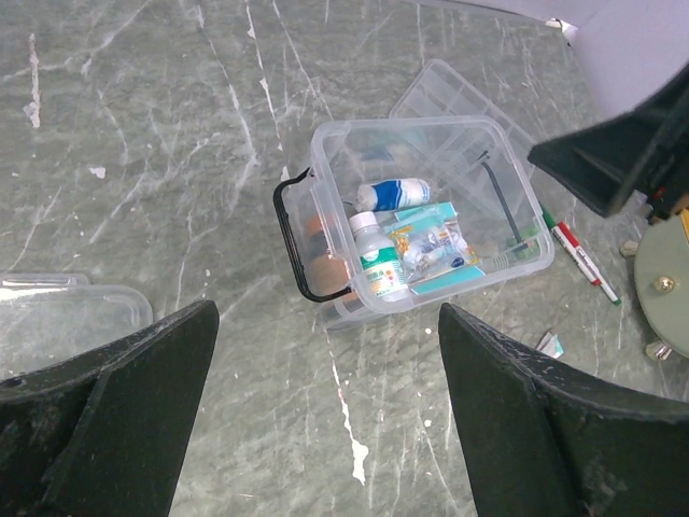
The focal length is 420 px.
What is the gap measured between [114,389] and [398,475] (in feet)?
1.228

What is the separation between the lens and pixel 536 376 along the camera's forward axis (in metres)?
0.083

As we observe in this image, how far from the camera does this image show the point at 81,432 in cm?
7.2

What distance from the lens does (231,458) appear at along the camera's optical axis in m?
0.351

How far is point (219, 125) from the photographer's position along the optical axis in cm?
44.6

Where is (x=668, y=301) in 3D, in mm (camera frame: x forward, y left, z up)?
(543, -423, -52)

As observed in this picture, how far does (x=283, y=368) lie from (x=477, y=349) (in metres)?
0.308

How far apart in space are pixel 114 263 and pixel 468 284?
0.307m

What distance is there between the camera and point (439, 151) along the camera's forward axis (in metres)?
0.466

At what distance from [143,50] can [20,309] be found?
288 mm

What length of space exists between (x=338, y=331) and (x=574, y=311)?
33.7cm

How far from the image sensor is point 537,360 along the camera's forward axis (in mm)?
94

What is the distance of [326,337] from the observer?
41.5 centimetres

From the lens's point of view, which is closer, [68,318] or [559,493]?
[559,493]

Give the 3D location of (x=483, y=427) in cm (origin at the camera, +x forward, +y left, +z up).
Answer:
(10.0, -3.4, -3.9)

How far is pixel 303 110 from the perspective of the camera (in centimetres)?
49.3

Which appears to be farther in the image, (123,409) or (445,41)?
(445,41)

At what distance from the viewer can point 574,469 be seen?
0.213 feet

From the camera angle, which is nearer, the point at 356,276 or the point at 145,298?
the point at 356,276

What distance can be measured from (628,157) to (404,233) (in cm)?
22.1

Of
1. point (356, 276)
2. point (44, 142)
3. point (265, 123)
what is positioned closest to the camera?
point (356, 276)

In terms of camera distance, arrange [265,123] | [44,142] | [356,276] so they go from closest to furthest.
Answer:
1. [356,276]
2. [44,142]
3. [265,123]

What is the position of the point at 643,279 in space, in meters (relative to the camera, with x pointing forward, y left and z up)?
(0.576, -0.414, -0.025)
